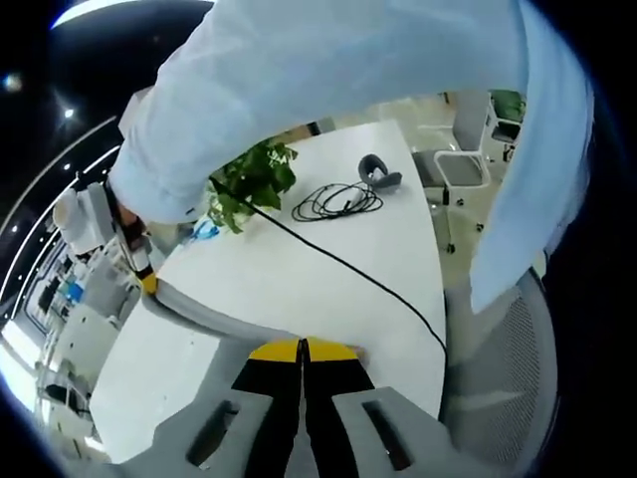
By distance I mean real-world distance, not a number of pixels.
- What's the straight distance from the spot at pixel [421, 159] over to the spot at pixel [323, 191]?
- 38.6 in
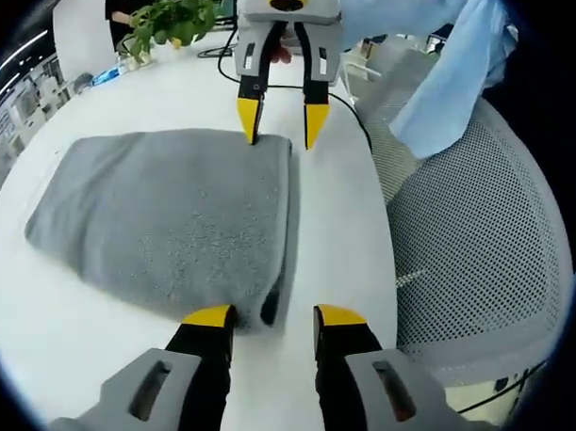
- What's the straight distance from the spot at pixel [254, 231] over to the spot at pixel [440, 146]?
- 9.0 in
